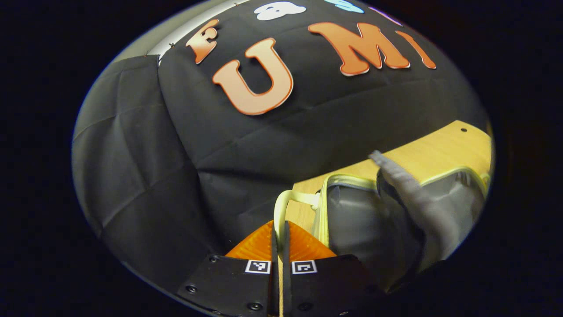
distance between pixel [232, 189] and pixel [260, 252] (centimeters): 63.9
farther object (pixel [260, 252] | pixel [232, 189]): pixel [232, 189]
camera range to pixel [394, 131] (centimeters): 48.0
front-most of pixel [316, 176], pixel [314, 134]: pixel [314, 134]
Distance (pixel [394, 131], pixel [316, 176]) (centimeters): 46.8
pixel [176, 107] depth (from camera) (centimeters): 53.9
lens-to-pixel [216, 78] distance (centimeters): 47.5
